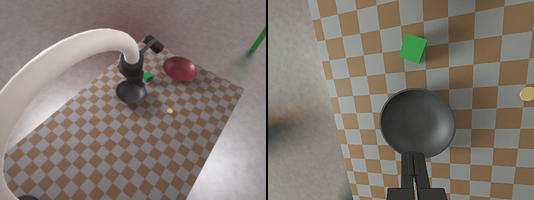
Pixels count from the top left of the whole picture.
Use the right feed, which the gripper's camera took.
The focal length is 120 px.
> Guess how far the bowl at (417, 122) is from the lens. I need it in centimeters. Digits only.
21.7
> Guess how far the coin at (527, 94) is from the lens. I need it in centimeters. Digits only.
17.6
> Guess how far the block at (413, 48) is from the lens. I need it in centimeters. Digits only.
16.5
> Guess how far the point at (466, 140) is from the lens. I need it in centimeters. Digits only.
21.1
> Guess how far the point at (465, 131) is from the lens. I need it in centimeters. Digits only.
20.8
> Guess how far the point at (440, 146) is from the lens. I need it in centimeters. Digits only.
19.8
